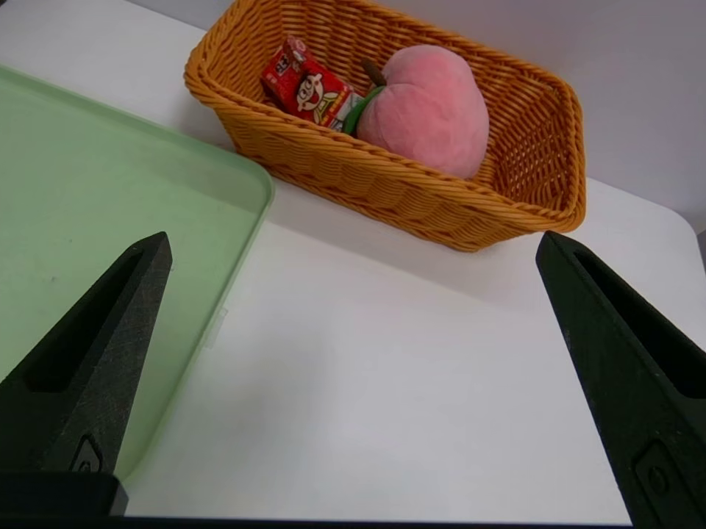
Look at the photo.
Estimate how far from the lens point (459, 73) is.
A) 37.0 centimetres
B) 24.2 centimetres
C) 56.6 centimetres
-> A
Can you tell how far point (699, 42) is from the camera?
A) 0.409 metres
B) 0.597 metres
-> A
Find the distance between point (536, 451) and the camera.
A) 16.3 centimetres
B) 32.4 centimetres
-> B
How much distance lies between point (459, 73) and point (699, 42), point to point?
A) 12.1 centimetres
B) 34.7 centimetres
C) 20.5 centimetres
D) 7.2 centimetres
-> C
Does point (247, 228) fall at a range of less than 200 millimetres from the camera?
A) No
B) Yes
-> A
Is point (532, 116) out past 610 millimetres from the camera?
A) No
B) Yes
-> A
